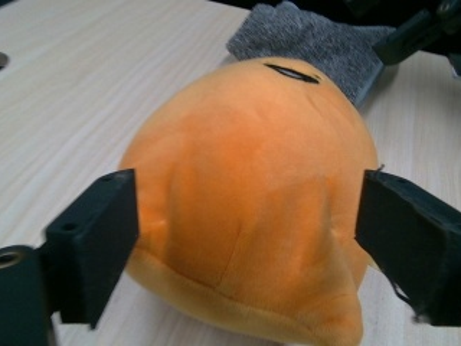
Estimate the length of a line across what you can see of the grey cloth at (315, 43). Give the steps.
True size: about 13.7 cm
Edge pixels: (248, 17), (382, 69)
Apparent size = sqrt((382 - 248)^2 + (69 - 17)^2) = 144 px
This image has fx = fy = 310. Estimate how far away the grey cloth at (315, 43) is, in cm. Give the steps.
Depth = focal length * true size / apparent size = 310 * 13.7 / 144 = 29.5 cm
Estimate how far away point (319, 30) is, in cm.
30.7
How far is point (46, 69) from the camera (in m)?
0.311
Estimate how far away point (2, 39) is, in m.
0.344
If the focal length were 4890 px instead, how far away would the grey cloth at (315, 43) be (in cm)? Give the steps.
Depth = focal length * true size / apparent size = 4890 * 13.7 / 144 = 465.2 cm
